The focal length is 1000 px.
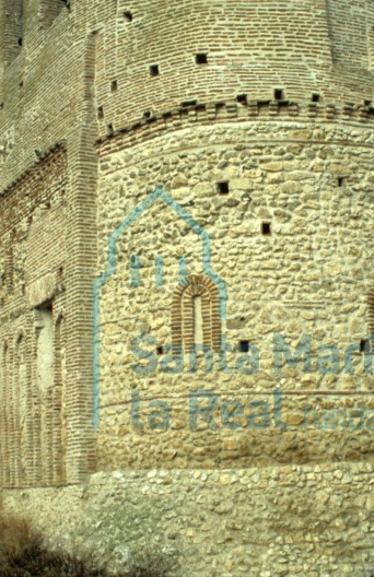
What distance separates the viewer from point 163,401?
14088mm

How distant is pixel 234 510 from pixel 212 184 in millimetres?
4588

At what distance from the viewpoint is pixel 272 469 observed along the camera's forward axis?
13.3m

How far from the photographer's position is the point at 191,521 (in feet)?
43.4

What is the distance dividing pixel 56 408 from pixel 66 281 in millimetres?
2382

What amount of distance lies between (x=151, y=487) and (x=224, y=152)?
4.84 m

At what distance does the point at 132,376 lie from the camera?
1459cm

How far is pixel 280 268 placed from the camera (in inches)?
548

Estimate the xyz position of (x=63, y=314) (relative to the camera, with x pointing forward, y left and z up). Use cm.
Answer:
(1617, 195, -41)

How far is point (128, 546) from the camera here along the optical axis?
44.7ft

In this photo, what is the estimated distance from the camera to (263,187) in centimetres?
1414

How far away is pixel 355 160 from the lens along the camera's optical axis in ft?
47.3

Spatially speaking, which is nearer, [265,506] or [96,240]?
[265,506]

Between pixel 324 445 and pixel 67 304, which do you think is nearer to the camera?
pixel 324 445

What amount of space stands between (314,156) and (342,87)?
121 centimetres

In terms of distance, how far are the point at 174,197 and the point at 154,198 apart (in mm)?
395

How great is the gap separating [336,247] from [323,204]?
64cm

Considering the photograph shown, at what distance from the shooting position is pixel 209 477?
13.4 metres

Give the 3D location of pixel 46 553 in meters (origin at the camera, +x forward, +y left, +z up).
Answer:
(15.41, 2.13, -4.05)

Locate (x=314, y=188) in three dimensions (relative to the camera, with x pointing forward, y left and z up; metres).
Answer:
(14.17, -1.81, 1.42)

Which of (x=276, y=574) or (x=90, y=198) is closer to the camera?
(x=276, y=574)
